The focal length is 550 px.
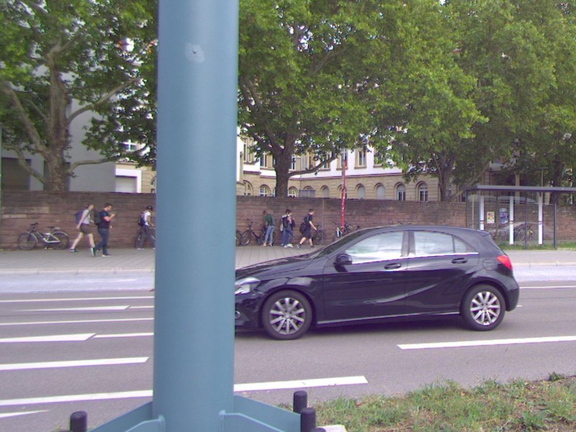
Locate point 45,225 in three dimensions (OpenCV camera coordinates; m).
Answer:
(-9.15, 0.32, 23.40)

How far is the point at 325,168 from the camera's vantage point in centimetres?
6729

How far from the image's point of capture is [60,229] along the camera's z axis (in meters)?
23.2

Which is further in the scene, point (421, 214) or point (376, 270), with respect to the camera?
point (421, 214)

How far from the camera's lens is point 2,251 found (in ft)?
66.3

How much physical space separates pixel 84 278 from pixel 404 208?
59.6 feet

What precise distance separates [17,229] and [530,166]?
3648cm

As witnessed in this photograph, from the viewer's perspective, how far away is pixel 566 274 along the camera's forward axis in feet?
47.9

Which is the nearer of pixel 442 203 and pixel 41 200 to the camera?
pixel 41 200

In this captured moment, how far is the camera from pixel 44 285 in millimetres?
14139

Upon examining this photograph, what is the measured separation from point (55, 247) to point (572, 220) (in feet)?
107

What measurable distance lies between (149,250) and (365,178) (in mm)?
60727

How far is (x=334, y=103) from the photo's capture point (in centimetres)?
2206

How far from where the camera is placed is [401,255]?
7205mm

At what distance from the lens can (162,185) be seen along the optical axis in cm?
229

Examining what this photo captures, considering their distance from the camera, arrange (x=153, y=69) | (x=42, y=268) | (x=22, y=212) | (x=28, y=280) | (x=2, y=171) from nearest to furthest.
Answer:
(x=153, y=69) < (x=28, y=280) < (x=42, y=268) < (x=22, y=212) < (x=2, y=171)

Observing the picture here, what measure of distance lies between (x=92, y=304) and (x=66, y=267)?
22.2ft

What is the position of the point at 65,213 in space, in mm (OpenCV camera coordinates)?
(-8530, -123, 23610)

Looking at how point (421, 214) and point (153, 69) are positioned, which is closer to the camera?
point (153, 69)

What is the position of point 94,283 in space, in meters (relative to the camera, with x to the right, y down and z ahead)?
(-4.53, 1.54, 14.35)

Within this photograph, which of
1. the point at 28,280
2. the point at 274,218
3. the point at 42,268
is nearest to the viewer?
the point at 28,280

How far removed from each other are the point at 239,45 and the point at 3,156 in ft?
110

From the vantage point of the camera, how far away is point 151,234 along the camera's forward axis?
2317mm
